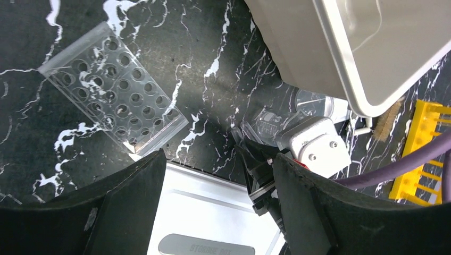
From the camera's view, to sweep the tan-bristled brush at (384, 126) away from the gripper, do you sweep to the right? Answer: Yes
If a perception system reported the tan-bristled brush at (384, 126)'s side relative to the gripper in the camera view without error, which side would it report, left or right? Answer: Right
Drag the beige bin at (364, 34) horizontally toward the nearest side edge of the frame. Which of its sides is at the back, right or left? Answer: Left
